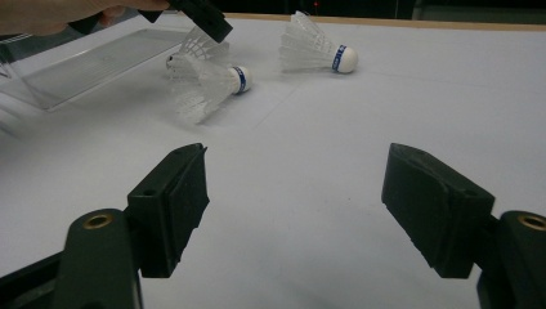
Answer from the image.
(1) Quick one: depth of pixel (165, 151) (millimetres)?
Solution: 232 mm.
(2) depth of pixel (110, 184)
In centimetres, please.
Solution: That's 20.8 cm.
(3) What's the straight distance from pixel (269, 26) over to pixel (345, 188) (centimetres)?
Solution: The distance is about 36.8 cm.
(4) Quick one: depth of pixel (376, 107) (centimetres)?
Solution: It's roughly 24.6 cm from the lens.
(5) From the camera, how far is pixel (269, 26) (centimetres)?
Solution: I'd say 46.0 cm.
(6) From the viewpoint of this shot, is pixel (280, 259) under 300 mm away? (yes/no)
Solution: yes
